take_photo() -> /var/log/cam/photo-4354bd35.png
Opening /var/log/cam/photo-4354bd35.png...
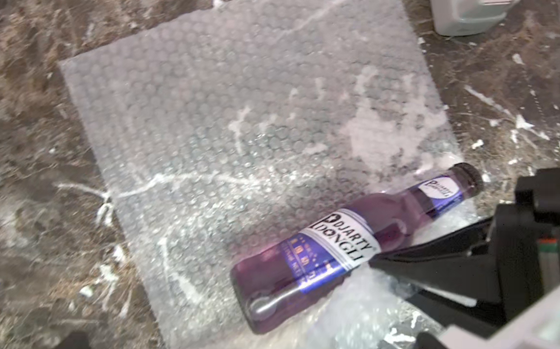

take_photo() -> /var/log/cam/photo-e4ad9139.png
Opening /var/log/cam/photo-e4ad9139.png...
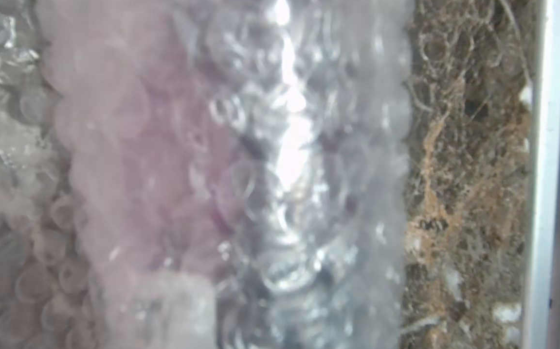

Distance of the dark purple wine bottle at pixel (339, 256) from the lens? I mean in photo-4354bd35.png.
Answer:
243 mm
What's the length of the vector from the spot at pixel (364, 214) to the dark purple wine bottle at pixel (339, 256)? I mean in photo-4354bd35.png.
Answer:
38 mm
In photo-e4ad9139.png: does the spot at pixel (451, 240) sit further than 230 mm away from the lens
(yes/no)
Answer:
no
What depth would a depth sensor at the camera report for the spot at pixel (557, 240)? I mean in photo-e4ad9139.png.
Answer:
136 mm
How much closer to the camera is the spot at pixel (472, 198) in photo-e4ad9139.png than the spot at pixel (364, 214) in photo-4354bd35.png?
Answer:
136 mm
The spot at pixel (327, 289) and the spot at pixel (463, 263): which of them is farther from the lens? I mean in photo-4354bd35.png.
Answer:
the spot at pixel (327, 289)
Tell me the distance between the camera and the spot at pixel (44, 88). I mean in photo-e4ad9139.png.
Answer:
82 mm
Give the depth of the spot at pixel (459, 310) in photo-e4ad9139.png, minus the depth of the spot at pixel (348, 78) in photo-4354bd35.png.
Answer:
-173 mm
